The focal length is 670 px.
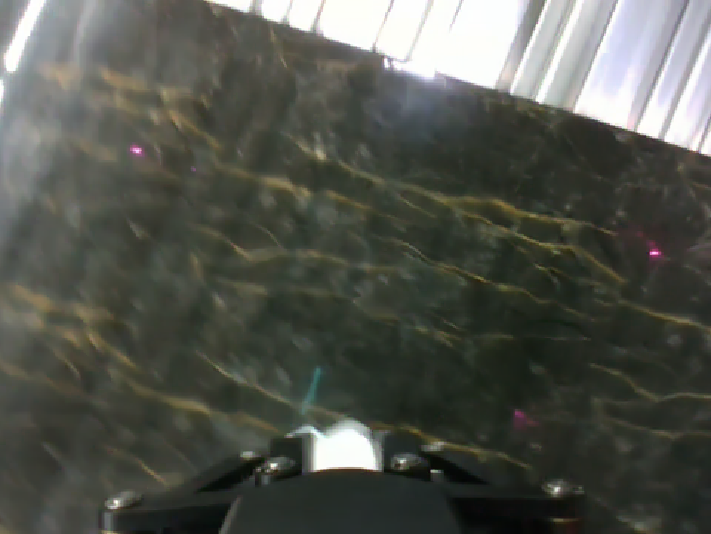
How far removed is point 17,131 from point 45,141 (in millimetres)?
19

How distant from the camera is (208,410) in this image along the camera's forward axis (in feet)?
1.35

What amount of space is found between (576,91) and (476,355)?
0.563 ft

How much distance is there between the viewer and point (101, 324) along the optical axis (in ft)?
1.36

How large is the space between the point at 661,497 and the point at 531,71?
10.47 inches

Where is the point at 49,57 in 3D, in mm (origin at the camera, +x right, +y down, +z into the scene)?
(-192, -132, 420)

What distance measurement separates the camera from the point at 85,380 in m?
0.41

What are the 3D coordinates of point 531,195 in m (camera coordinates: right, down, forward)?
(0.106, -0.044, 0.405)

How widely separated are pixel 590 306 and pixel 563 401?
5.9 centimetres

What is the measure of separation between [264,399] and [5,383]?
161 millimetres

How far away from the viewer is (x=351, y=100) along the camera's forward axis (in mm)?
411

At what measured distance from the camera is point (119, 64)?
0.42m

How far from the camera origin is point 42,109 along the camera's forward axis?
16.52 inches

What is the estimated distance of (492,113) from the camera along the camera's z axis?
0.41m

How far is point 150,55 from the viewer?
418 millimetres

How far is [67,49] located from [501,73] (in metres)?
0.27

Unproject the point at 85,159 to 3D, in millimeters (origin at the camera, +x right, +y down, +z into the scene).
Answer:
(-168, -67, 417)

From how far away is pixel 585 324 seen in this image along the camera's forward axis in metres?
0.40
